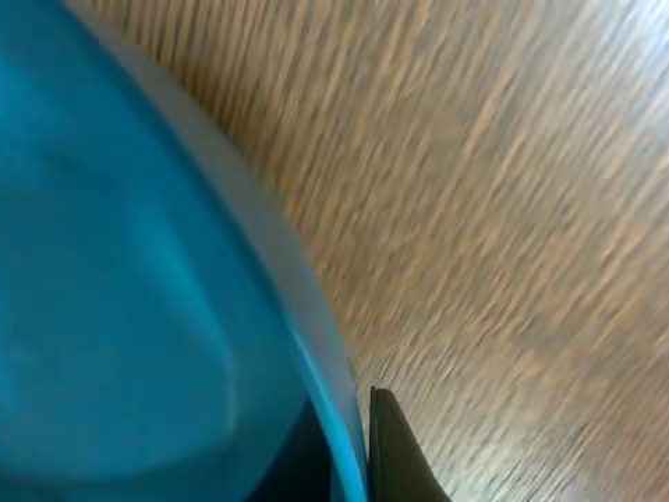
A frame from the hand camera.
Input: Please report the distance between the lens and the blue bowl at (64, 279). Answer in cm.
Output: 11.0
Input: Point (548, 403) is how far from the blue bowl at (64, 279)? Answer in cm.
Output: 11.8
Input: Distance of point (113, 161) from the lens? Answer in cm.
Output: 9.6
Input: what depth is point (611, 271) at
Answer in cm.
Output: 9.0
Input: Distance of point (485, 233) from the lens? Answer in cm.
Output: 9.1
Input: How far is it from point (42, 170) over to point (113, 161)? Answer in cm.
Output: 1.8
